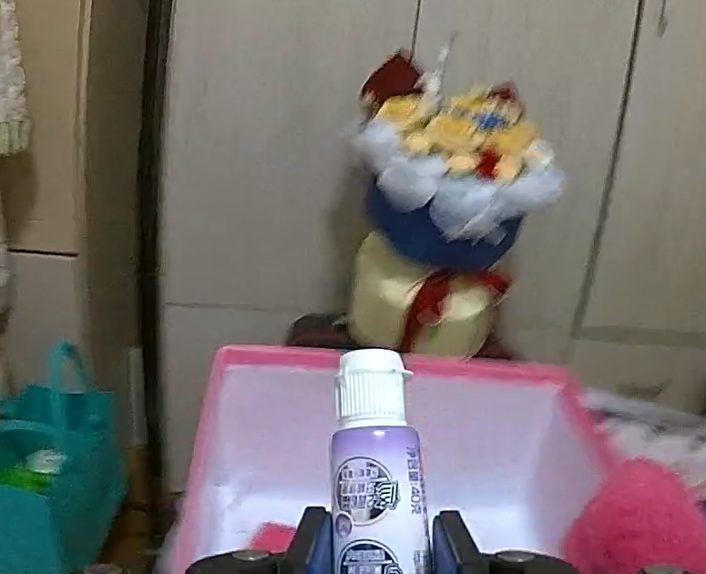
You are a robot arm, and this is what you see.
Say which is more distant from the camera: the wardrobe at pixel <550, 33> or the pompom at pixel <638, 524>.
the wardrobe

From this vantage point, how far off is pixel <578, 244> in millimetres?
roughly 1113 mm

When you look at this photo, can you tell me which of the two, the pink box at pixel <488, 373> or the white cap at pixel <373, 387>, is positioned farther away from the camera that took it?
the pink box

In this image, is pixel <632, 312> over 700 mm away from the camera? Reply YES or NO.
YES

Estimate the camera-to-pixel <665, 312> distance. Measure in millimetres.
roughly 1177 mm

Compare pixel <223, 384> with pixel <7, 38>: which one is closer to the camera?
pixel <223, 384>

